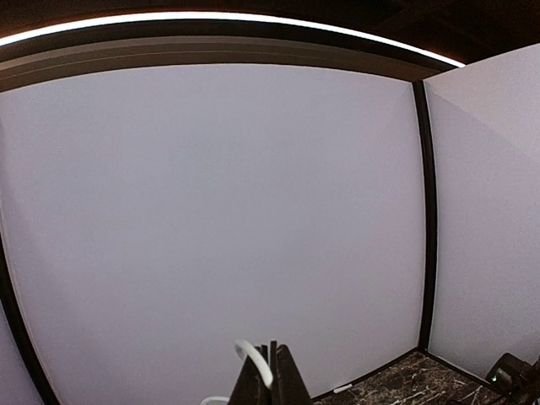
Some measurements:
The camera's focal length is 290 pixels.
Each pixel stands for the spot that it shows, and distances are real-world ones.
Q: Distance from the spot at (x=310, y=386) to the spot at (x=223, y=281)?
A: 45.0 centimetres
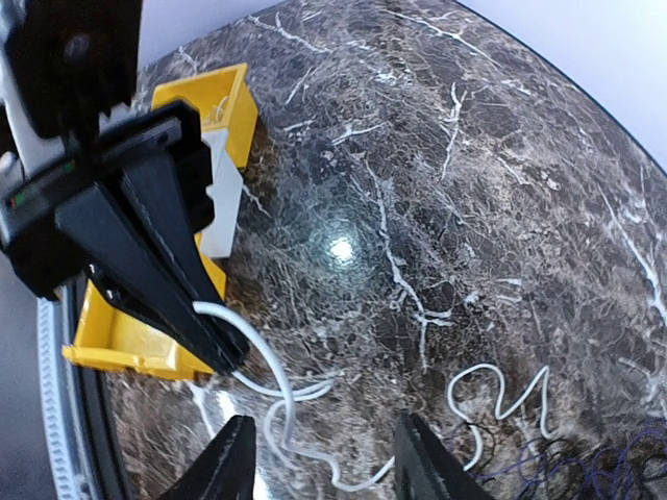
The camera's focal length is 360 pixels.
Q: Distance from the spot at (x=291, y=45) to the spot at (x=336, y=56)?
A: 10.0 centimetres
